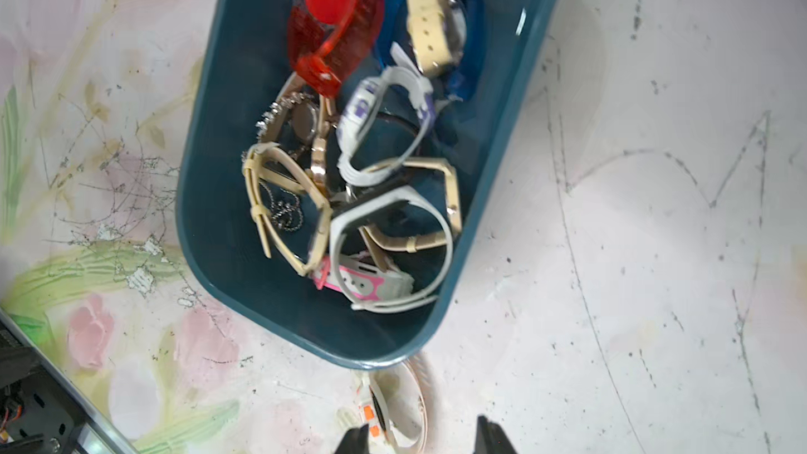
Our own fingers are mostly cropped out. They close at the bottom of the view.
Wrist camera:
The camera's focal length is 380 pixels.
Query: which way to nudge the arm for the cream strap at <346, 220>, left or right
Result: left
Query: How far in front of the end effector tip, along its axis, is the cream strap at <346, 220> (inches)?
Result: 5
